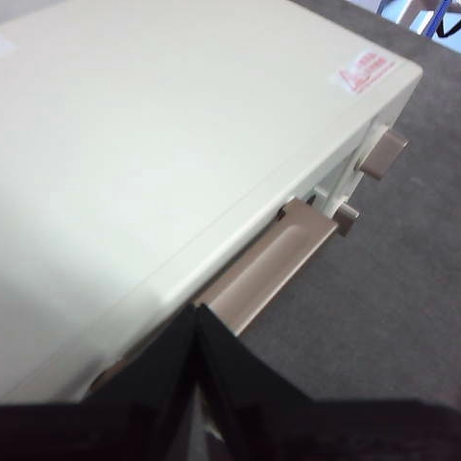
hand lateral shift for the bar handle at (265, 270) ... 3.1 cm right
TCP advance needed to reach the bar handle at (265, 270) ... 7.3 cm
